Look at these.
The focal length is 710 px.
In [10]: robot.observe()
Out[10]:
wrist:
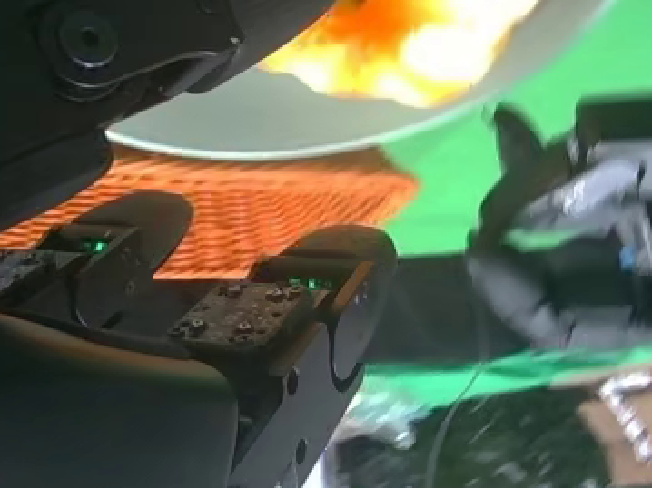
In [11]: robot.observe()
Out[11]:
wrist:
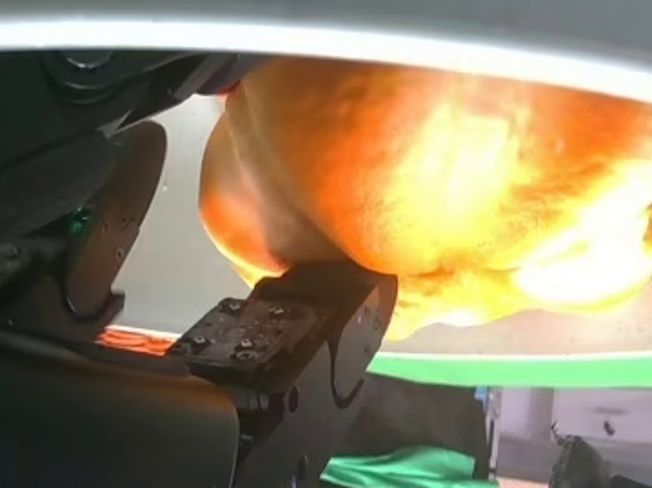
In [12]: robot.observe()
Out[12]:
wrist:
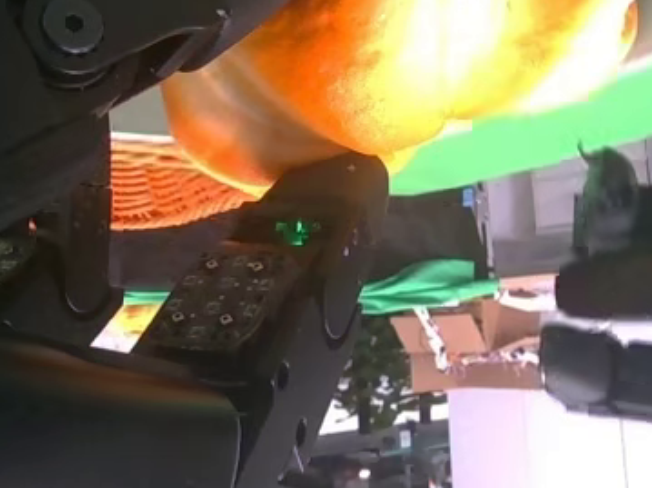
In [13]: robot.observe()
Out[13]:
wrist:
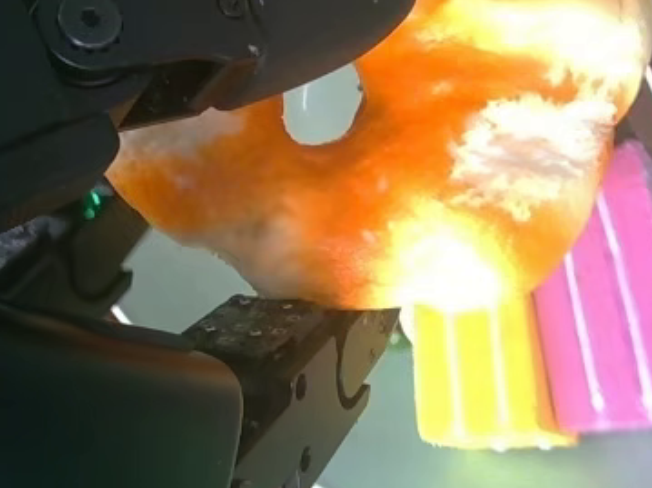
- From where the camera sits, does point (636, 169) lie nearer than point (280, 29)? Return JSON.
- {"value": false}
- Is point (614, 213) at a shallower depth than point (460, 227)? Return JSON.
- {"value": false}
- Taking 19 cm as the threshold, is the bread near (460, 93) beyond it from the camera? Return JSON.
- {"value": false}
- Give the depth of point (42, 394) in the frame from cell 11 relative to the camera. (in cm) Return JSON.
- {"value_cm": 5.9}
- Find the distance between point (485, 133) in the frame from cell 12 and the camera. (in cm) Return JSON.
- {"value_cm": 57.1}
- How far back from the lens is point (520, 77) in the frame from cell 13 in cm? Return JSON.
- {"value_cm": 11.7}
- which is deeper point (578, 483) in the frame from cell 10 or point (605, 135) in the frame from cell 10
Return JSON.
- {"value": "point (578, 483) in the frame from cell 10"}
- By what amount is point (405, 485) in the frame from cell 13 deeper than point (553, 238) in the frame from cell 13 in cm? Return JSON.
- {"value_cm": 7.4}
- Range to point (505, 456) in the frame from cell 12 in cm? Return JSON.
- {"value_cm": 240.9}
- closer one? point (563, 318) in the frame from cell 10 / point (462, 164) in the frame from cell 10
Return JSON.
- {"value": "point (563, 318) in the frame from cell 10"}
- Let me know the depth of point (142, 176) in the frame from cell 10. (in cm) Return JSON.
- {"value_cm": 32.1}
